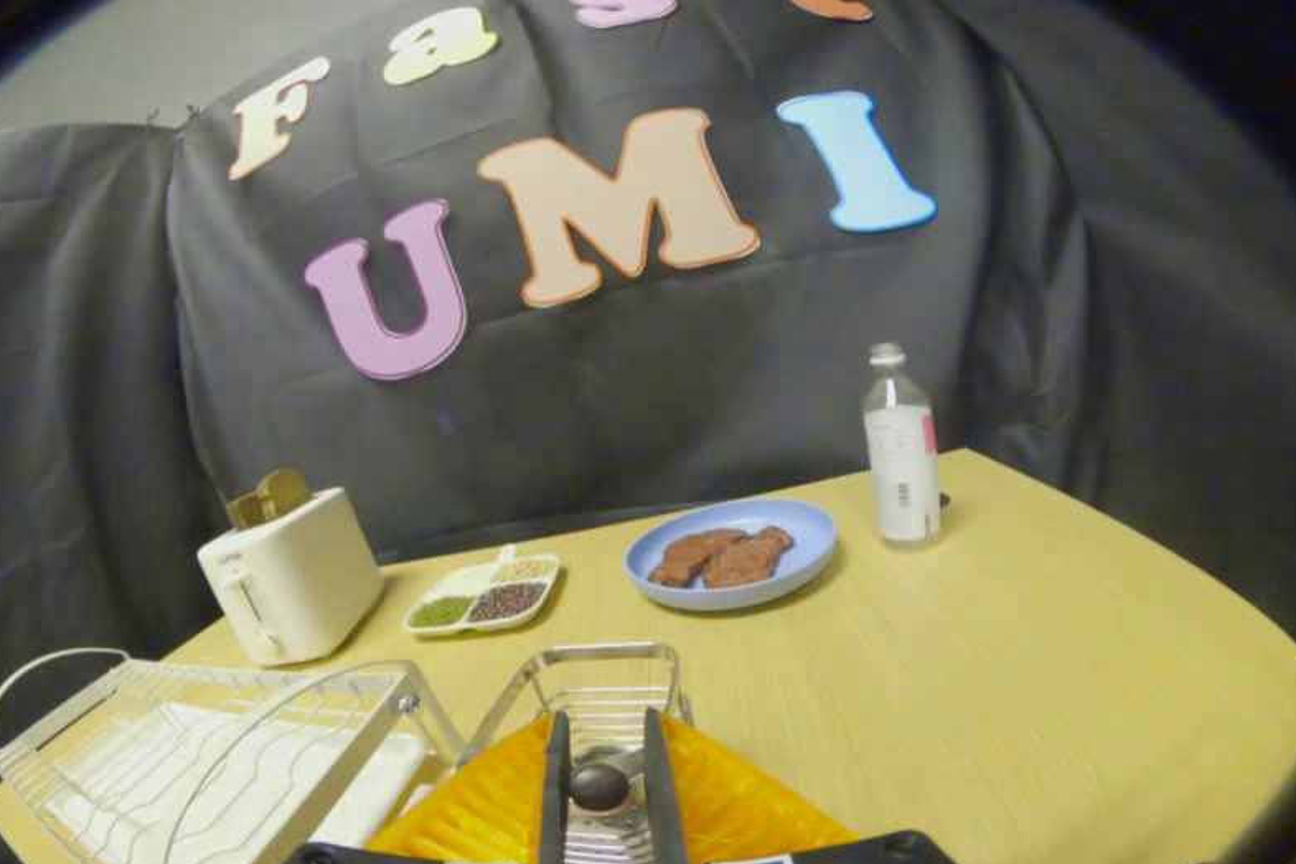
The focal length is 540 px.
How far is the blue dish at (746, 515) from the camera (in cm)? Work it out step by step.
Physical size: about 19.2 cm
Edge pixels: (632, 575), (836, 534)
Apparent size = sqrt((836 - 632)^2 + (575 - 534)^2) = 208 px
Depth = focal length * physical size / apparent size = 540 * 19.2 / 208 = 49.8 cm
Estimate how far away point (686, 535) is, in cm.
54.9
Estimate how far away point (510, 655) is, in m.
0.440
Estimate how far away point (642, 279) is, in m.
0.698
